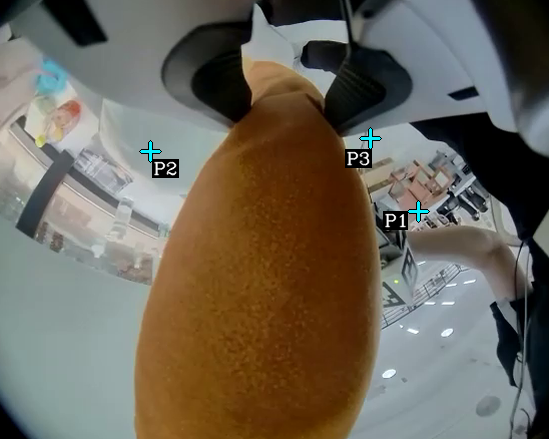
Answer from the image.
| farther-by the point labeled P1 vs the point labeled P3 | 0.27 m |
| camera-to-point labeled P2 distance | 0.43 m |
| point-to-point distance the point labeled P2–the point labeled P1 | 2.57 m |
